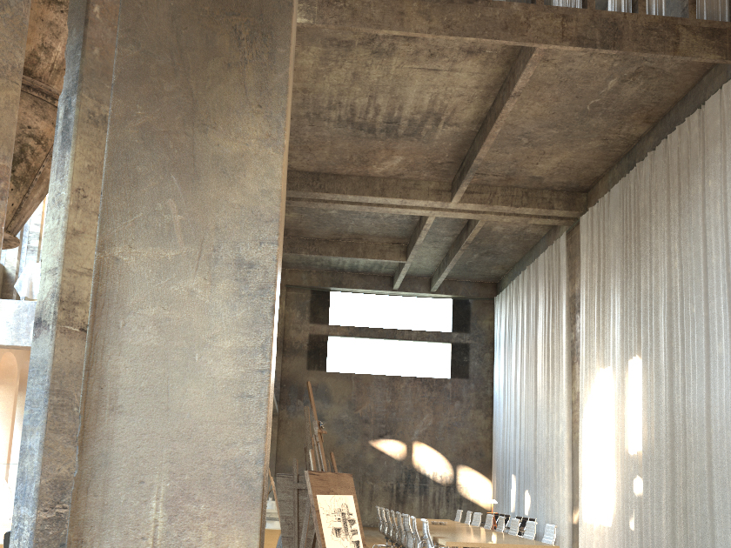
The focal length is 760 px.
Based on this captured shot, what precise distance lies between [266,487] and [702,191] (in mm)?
11881

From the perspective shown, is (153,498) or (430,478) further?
(430,478)

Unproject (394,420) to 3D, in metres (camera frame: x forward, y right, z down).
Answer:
(27.96, 1.08, 5.43)

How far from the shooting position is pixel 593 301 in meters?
19.0

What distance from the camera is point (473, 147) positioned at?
17.9 meters

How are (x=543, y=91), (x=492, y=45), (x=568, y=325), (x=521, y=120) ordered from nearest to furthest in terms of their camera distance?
1. (x=492, y=45)
2. (x=543, y=91)
3. (x=521, y=120)
4. (x=568, y=325)

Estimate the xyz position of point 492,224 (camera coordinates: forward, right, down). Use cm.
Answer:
(2327, 381, -143)

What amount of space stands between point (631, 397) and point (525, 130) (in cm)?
627

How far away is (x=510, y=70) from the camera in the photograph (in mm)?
15044

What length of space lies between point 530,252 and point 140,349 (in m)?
22.0

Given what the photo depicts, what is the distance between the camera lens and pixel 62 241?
5736 mm

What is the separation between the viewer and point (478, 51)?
1455cm

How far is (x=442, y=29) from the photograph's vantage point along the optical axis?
43.0 ft

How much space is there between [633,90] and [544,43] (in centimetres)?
332

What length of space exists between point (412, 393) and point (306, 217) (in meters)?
8.60

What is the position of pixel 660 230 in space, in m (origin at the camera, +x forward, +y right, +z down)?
(15.77, 5.95, -0.85)

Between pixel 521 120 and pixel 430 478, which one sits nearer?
pixel 521 120

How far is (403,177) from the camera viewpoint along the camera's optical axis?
66.1 ft

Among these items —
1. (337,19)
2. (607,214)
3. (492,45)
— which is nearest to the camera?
(337,19)

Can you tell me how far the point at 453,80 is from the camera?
15528 mm

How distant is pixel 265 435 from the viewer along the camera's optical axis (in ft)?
14.5

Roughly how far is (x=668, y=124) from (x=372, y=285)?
14.4m

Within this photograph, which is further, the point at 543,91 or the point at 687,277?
the point at 543,91
